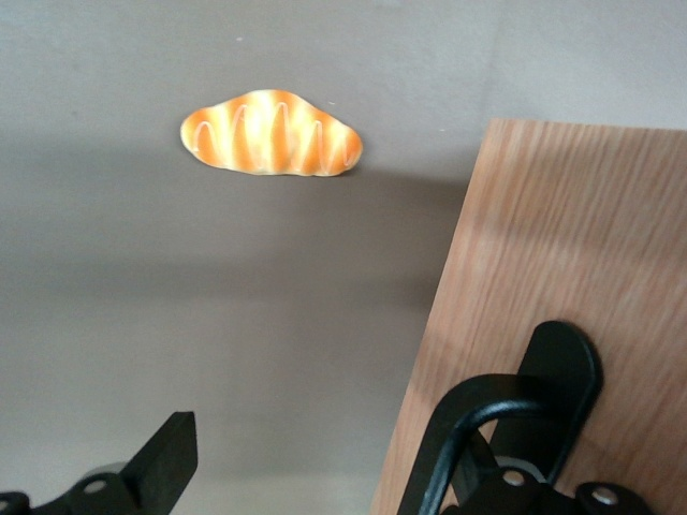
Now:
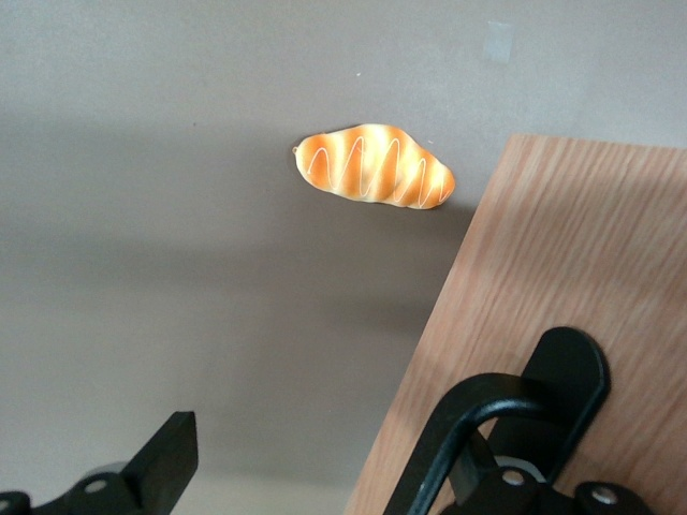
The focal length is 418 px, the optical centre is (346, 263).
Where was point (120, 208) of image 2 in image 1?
[14, 209]
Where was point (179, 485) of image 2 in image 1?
on the gripper
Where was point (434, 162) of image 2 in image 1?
[332, 123]
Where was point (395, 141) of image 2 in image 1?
[281, 105]
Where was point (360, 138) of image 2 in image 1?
[243, 107]
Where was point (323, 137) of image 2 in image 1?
[205, 111]
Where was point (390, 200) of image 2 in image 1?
[290, 169]
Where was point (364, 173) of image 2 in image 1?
[253, 143]
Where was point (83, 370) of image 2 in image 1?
[11, 379]
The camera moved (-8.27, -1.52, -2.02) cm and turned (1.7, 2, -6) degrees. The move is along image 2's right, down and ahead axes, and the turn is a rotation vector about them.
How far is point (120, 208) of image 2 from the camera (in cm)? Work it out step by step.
Match in image 1: (14, 209)
Lens distortion: small
Corrected for the turn = (14, 209) rotated by (-1.7, -2, 6) degrees = (-2, 184)
Parallax in x = -2 - 120 = -122 px
Pixels from centre = -2 - 346 = -348 px
Depth = (focal length * move right - pixels from centre * move ahead) / parallax = (418 * (-8.27) - (-348) * (-2.02)) / (-122) = (-3456.86 - 702.96) / (-122) = -4159.82 / (-122) = 34.1 cm
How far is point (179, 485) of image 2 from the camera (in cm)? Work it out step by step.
Match in image 1: it moves with the camera, so can't triangulate
Estimated depth ~ 13.2 cm
